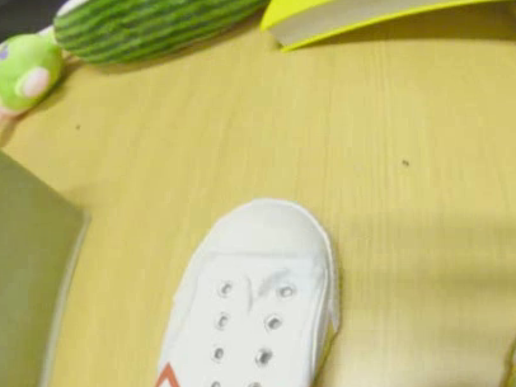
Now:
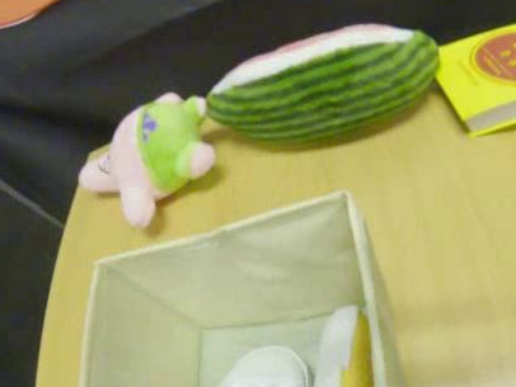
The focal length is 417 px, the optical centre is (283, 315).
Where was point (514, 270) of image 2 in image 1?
[218, 196]
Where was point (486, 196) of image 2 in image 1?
[247, 111]
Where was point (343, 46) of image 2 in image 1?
out of view
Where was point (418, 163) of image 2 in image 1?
[217, 82]
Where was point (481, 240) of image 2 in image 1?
[204, 159]
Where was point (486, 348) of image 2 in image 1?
[139, 283]
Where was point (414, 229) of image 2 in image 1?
[151, 146]
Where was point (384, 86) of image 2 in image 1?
[178, 3]
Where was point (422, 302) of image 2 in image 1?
[110, 224]
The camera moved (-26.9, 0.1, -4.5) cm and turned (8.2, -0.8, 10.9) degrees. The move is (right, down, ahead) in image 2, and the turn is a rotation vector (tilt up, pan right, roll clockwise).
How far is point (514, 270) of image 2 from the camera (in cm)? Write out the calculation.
Same point in image 1: (218, 196)
Lens distortion: too large to triangulate
Depth by eye: about 34.1 cm
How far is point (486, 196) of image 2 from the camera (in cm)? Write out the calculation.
Same point in image 1: (247, 111)
Lens distortion: too large to triangulate
Depth by eye: about 38.0 cm
